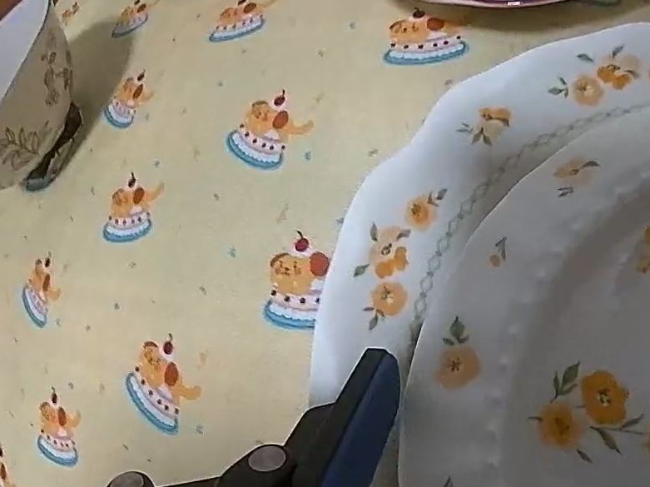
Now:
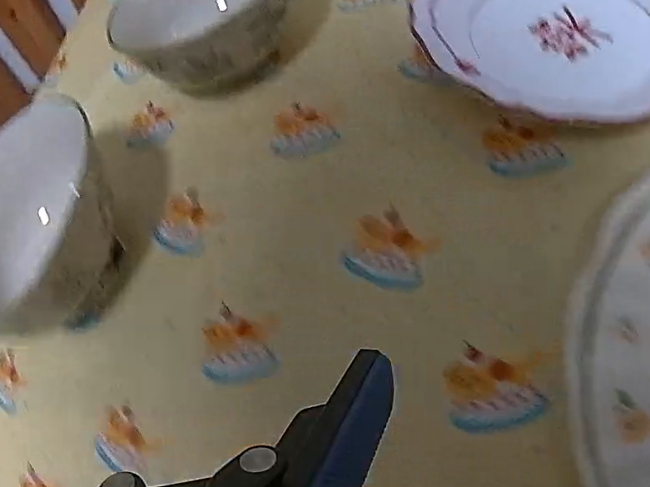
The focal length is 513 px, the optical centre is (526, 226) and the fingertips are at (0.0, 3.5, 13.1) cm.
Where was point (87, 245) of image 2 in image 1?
[30, 113]
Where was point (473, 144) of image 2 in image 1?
[378, 33]
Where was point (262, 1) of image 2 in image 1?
out of view
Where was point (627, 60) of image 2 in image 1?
out of view
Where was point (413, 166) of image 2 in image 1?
[316, 52]
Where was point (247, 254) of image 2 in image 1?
[161, 130]
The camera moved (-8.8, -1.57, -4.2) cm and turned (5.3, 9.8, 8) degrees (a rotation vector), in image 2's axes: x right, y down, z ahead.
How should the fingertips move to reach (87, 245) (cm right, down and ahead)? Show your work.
Match in image 1: (30, 113)
Lens distortion: too large to triangulate
Depth by eye ~ 16.2 cm
Right of the camera ~ -19.1 cm
Down from the camera ~ 0.8 cm
Offset = (right, down, depth) - fingertips = (-19.1, 0.8, 16.2) - (0.0, 3.5, 13.1) = (-19.1, -2.7, 3.1) cm
Is that point where the fingertips would close? no
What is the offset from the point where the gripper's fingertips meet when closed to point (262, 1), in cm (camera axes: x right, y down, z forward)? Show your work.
Match in image 1: out of view, so can't triangulate
Depth by eye ~ 20.8 cm
Right of the camera ~ -12.8 cm
Down from the camera ~ -11.0 cm
Offset = (right, down, depth) - fingertips = (-12.8, -11.0, 20.8) - (0.0, 3.5, 13.1) = (-12.8, -14.5, 7.7) cm
Is that point where the fingertips would close? no
